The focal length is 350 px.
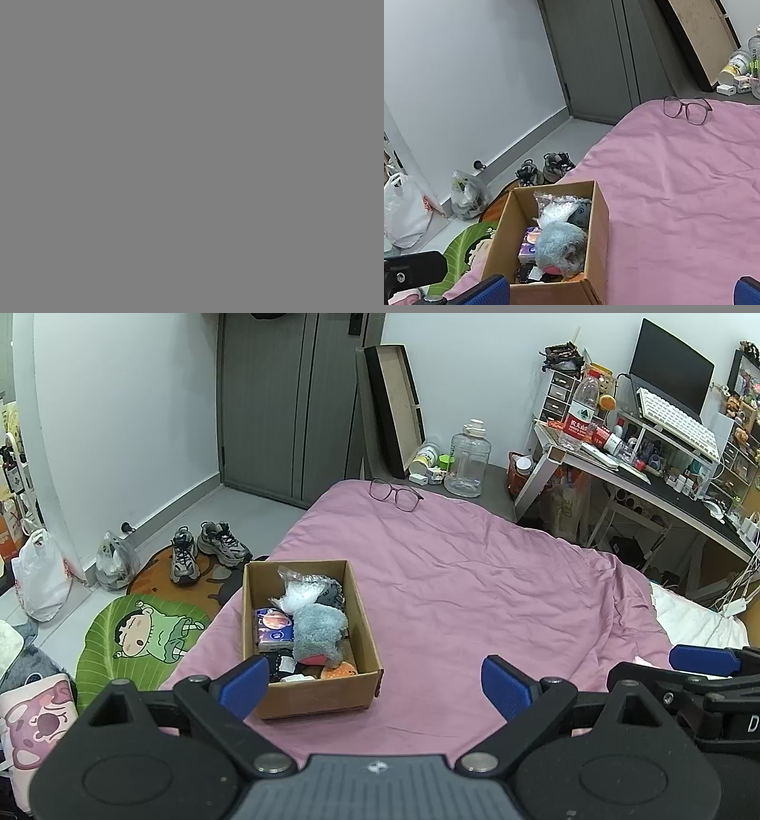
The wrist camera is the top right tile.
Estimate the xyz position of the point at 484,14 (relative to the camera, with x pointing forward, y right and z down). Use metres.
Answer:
(1.560, -0.433, -0.663)

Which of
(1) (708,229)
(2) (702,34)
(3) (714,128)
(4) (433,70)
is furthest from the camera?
(4) (433,70)

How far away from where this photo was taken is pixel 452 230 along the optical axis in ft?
4.967

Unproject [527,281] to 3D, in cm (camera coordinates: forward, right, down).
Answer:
(52.8, -7.5, 20.1)

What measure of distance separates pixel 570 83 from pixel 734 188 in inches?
58.85

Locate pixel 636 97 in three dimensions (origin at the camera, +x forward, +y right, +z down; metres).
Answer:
(1.706, 0.315, -0.275)

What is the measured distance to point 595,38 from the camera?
5.501 feet

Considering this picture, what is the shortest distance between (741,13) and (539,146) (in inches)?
48.21

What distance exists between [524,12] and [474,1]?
0.306 metres

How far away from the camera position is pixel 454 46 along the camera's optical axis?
1491 millimetres

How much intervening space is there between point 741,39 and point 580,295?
1.166 m

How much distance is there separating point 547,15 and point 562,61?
0.914ft

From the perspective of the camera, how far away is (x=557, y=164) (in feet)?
4.917

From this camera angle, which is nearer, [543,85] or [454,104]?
[454,104]

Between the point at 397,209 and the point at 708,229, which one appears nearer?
the point at 708,229

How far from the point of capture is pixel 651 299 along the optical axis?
46.0 cm

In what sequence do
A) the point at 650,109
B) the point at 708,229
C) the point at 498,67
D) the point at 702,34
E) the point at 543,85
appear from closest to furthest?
1. the point at 708,229
2. the point at 650,109
3. the point at 702,34
4. the point at 498,67
5. the point at 543,85

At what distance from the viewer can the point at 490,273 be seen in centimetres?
48.6

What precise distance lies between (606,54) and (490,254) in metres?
1.376

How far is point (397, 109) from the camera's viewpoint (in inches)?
53.71

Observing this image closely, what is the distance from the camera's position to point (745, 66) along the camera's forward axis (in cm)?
101.5

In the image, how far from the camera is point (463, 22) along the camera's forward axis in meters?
1.497

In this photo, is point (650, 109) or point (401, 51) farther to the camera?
point (401, 51)
